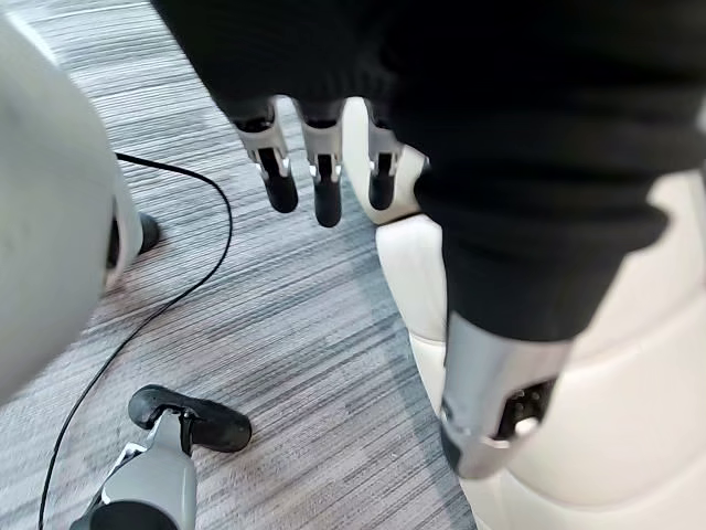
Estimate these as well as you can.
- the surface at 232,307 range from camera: 584 millimetres.
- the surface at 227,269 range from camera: 586 millimetres.
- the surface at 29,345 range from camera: 122 millimetres.
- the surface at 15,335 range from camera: 114 millimetres.
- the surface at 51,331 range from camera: 131 millimetres.
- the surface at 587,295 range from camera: 60 millimetres.
